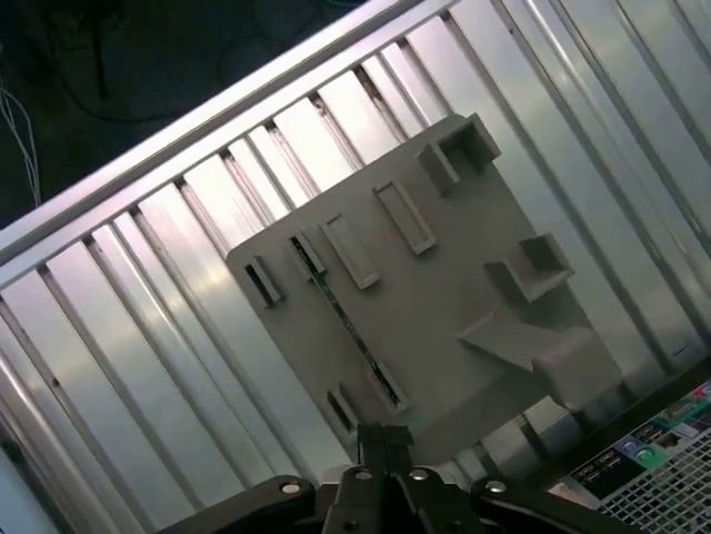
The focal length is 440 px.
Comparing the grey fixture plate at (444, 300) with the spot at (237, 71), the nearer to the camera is the grey fixture plate at (444, 300).
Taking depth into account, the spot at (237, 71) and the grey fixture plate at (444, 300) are 41.6 inches apart.
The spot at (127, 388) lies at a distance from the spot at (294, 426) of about 5.0 inches.
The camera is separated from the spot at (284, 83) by 13.1 inches.
